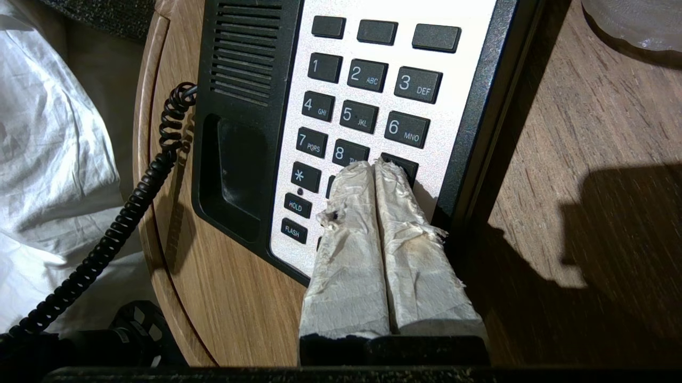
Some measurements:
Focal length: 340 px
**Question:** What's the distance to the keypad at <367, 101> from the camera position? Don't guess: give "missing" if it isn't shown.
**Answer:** The estimated depth of the keypad at <367, 101> from the camera is 12.1 centimeters.

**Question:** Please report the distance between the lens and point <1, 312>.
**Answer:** The camera is separated from point <1, 312> by 50.0 centimeters.

